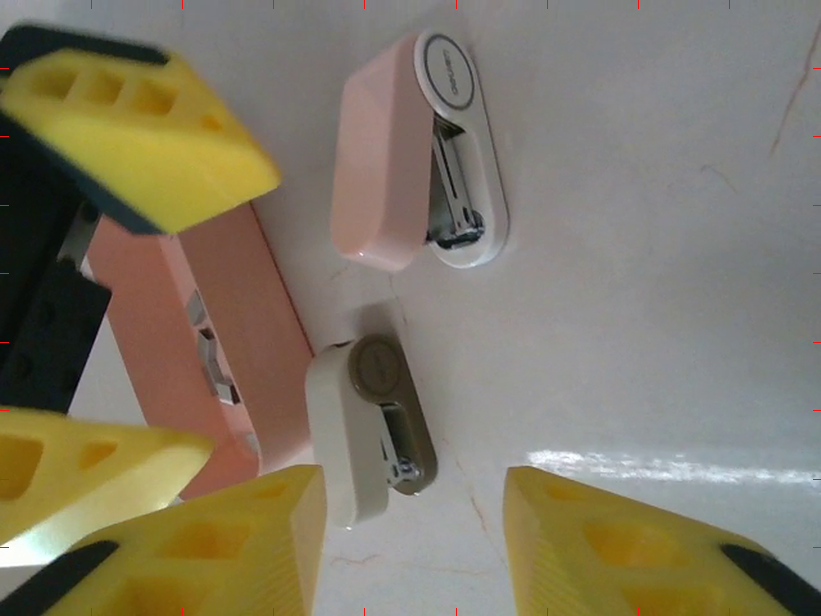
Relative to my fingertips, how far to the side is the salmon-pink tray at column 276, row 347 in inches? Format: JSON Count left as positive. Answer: {"left_in": 2.4}
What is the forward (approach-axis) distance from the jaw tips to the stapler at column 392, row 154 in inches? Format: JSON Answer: {"value_in": 2.3}
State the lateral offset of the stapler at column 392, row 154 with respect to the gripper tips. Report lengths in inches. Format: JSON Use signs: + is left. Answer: {"left_in": 0.2}
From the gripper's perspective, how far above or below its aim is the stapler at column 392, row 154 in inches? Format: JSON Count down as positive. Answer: {"down_in": -2.0}
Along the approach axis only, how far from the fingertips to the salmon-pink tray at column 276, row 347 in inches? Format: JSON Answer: {"value_in": 4.8}
